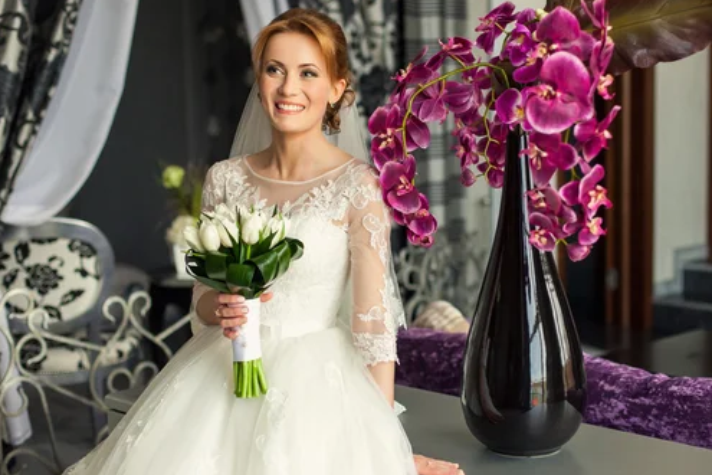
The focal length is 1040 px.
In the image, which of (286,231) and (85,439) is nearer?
(286,231)

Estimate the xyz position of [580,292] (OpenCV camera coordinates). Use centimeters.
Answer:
(161, 40, 740)

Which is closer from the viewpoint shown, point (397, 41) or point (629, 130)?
point (397, 41)

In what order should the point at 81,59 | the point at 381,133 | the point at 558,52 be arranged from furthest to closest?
the point at 81,59 → the point at 381,133 → the point at 558,52

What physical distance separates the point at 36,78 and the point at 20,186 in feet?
1.30

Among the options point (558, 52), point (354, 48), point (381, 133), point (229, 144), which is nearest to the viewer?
point (558, 52)

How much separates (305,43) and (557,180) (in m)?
4.48

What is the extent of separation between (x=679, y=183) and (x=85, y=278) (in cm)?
437

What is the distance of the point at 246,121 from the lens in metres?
2.29

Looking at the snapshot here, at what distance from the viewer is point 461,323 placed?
3496mm

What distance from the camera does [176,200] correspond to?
4.82m

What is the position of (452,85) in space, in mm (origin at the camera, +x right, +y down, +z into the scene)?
(165, -260, 1773)

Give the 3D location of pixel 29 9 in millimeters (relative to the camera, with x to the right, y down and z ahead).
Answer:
(-1154, -806, 3688)

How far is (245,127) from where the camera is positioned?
7.53 ft

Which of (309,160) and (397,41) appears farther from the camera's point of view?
(397,41)

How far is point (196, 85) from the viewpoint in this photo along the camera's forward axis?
22.8ft

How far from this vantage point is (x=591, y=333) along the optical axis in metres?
6.84

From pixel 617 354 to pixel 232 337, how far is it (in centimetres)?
299

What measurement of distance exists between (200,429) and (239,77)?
17.1ft

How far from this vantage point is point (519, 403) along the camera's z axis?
172 centimetres

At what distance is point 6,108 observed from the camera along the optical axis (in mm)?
3670

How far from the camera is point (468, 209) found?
5472mm

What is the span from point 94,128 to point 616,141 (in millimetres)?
4153
